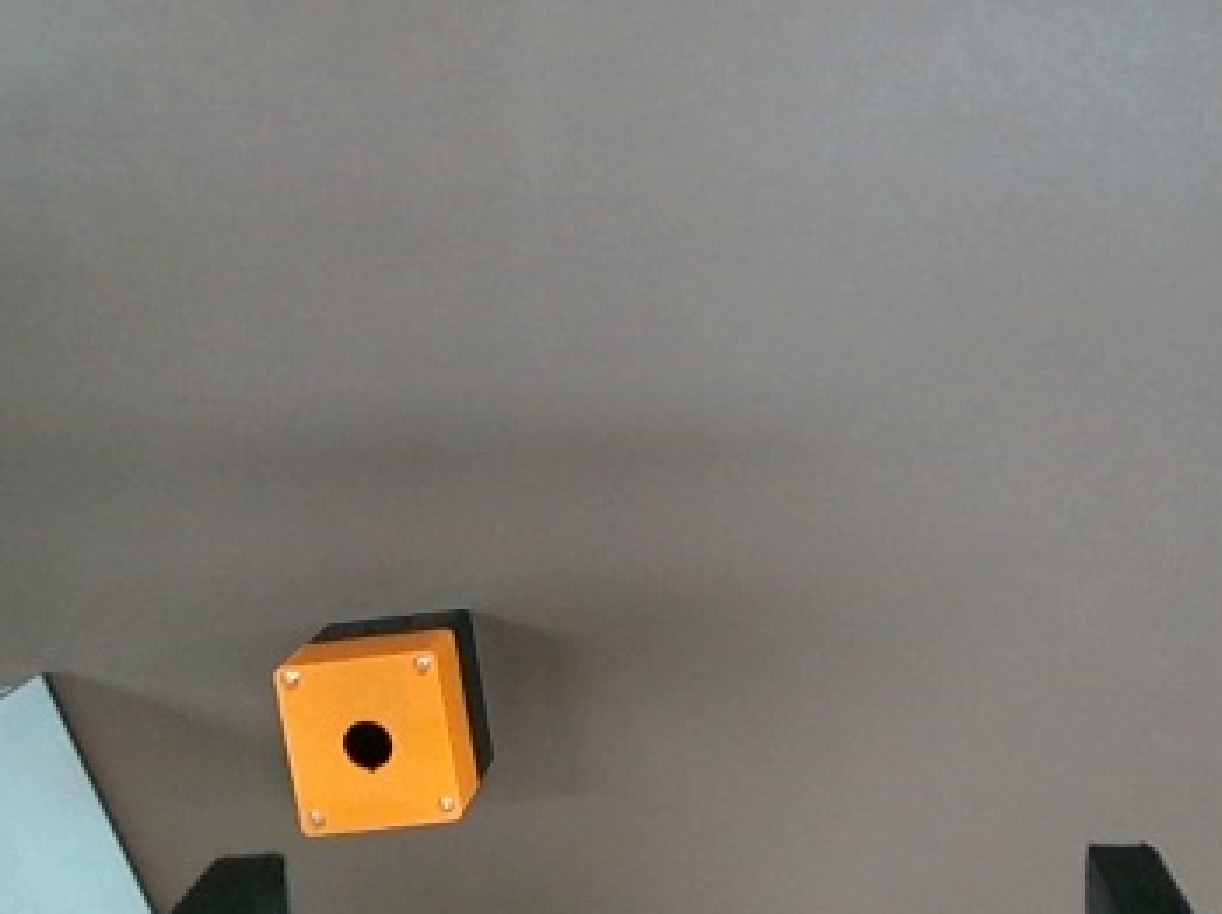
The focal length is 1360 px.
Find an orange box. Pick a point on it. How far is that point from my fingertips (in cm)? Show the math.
Where the fingertips would meet: pixel (689, 870), depth ≈ 16.4 cm
Orange box: pixel (386, 723), depth ≈ 58.2 cm
Ahead = object depth − fingertip depth = 58.2 − 16.4 = 41.8 cm
Right of the fingertips ≈ -15.8 cm
Down from the fingertips ≈ 8.9 cm
Straight-line distance = √(ahead² + right² + down²) = √(41.8² + (-15.8)² + 8.9²) = 45.6 cm
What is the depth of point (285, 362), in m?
0.632
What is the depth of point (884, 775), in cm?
65.3
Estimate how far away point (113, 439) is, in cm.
63.9
